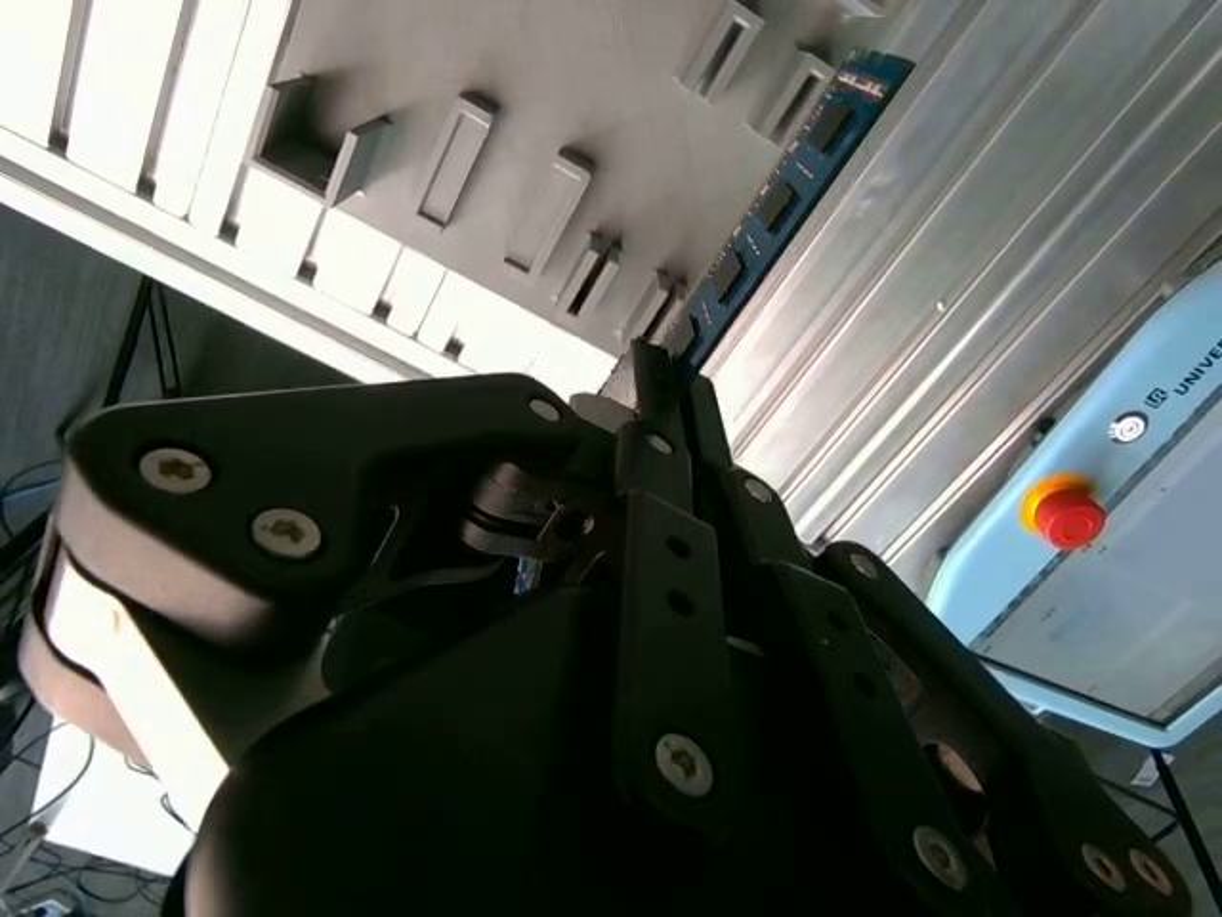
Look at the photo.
[request] Compared with 70 mm, is the red button narrower? Write 1 for yes and 0 for no.
[reply] 1
[request] How should the grey holder block @ (468, 125) be displaced, using the camera's left/right, up/down and forward/back directions, so that it sits where the red button @ (1072, 520) is?
[reply] Right: 280 mm, down: 170 mm, forward: 43 mm
